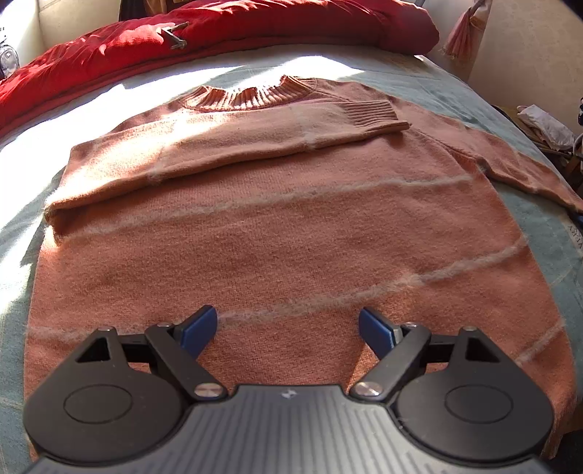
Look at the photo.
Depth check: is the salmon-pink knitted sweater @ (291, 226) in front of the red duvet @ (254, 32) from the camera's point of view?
Yes.
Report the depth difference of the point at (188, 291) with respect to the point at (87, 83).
-271 mm.
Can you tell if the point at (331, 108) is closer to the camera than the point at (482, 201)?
No.
